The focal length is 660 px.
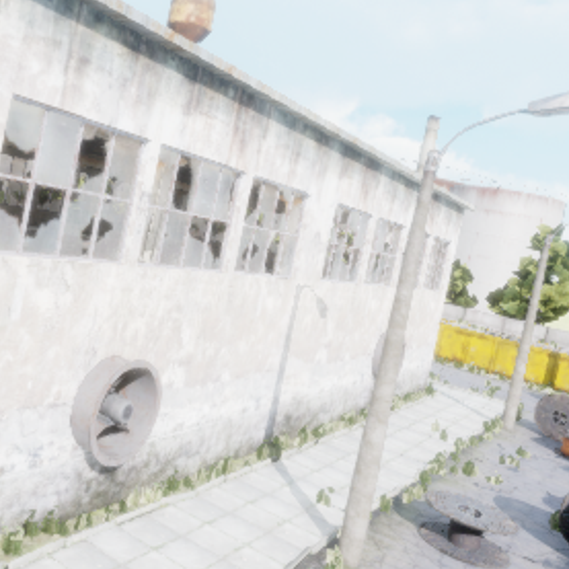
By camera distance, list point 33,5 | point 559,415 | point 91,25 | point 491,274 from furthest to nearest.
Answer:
point 491,274 → point 559,415 → point 91,25 → point 33,5

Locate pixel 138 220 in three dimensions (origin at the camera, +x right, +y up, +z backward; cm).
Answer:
(-306, 133, -1322)

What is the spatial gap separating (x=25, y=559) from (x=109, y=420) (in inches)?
120

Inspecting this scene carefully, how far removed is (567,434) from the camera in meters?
31.0

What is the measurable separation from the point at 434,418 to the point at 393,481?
10847 mm

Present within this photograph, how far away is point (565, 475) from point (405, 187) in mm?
12041

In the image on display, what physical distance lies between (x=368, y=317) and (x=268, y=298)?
29.4 feet

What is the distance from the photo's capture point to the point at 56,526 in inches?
499

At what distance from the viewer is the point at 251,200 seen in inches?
1672

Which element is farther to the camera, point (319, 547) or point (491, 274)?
point (491, 274)

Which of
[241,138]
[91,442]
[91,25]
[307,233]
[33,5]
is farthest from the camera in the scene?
[307,233]

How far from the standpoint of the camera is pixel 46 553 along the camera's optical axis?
11.9 m

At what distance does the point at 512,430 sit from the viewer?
3348cm

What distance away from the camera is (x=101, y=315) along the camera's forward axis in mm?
12833

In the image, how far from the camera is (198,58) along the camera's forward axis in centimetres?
1327

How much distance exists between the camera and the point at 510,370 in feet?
164

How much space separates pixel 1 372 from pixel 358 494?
26.9ft

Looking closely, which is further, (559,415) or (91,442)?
(559,415)

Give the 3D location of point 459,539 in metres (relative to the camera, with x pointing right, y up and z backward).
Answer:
(3.92, -6.06, -17.86)

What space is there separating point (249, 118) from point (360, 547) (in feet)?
32.9

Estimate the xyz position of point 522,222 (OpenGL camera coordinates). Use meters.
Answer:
(27.00, 7.84, -86.23)

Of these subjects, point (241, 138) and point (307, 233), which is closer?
point (241, 138)

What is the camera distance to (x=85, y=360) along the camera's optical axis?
500 inches
